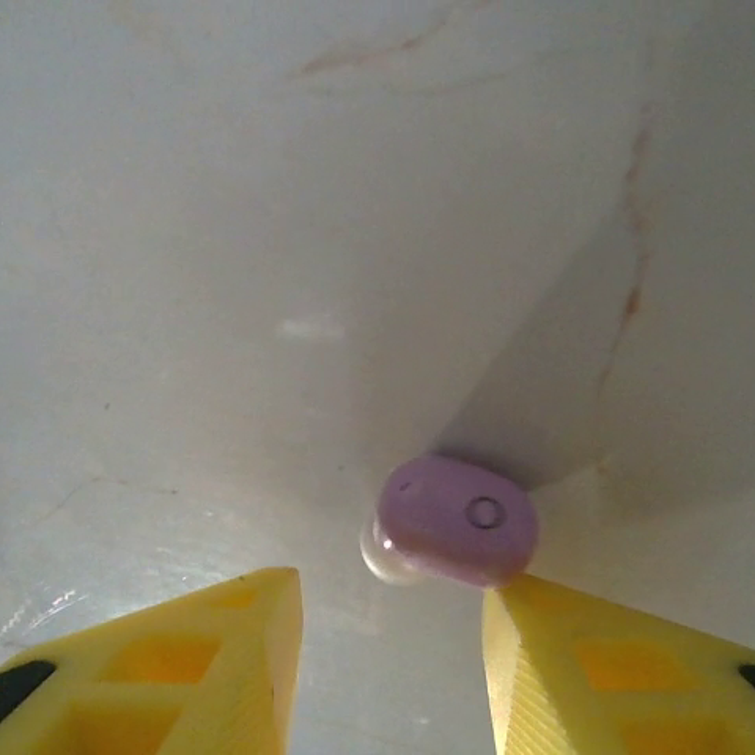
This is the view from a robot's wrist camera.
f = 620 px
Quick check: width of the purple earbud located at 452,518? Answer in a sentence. The purple earbud located at 452,518 measures 16mm across.
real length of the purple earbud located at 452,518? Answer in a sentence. In real life, the purple earbud located at 452,518 is about 23mm long.
